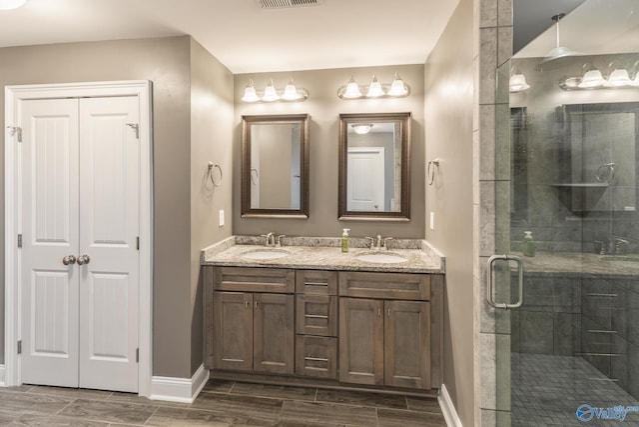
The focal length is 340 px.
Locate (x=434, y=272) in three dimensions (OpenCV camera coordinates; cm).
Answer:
(79, 40, 232)

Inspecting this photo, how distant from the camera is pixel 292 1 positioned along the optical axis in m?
1.93

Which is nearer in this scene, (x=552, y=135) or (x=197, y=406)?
(x=552, y=135)

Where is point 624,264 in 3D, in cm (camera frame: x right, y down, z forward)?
(113, 19, 125)

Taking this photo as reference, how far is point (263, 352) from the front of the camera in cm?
249

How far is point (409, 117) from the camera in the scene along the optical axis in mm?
2926

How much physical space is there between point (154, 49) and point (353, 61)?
1.53 metres

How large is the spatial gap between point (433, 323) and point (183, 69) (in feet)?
8.01

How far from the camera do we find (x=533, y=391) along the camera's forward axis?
5.17ft

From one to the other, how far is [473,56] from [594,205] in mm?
882

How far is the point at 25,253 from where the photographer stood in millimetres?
2492

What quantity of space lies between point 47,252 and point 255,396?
1.83 metres

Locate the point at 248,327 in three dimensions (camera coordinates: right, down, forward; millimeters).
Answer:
(-522, 833, 2488)

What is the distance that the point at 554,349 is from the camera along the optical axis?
152cm

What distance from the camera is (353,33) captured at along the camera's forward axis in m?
2.34

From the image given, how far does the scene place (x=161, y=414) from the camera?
2197 mm

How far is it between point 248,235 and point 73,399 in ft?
5.57

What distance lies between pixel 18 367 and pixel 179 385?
1.26 metres

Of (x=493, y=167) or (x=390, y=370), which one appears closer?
(x=493, y=167)

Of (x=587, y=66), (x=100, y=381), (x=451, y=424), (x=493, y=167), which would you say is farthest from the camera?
(x=100, y=381)

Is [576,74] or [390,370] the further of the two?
[390,370]

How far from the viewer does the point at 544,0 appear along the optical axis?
181cm

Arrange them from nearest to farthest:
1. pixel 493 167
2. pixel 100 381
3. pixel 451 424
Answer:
pixel 493 167 → pixel 451 424 → pixel 100 381
